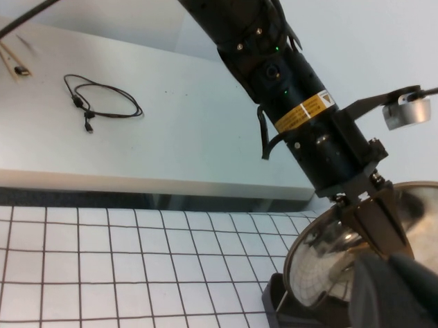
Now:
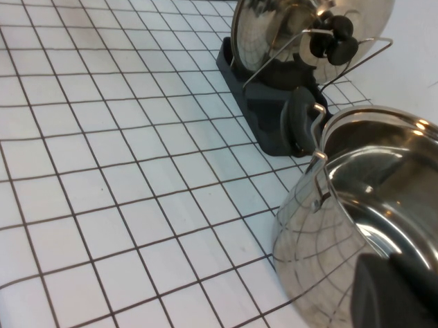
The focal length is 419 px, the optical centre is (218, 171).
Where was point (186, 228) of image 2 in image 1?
out of view
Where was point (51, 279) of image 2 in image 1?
out of view
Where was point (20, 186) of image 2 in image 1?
out of view
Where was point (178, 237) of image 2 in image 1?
out of view
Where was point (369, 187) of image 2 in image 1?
out of view
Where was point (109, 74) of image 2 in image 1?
[139, 318]
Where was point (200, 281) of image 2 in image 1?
out of view
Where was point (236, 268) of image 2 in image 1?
out of view
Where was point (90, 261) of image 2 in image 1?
out of view
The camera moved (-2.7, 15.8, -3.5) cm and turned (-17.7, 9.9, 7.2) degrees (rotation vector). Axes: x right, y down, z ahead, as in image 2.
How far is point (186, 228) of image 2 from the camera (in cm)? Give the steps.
In image 1: out of view, so can't triangulate
Depth ≈ 42.6 cm
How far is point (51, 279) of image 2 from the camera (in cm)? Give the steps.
In image 1: out of view, so can't triangulate
Depth ≈ 34.7 cm
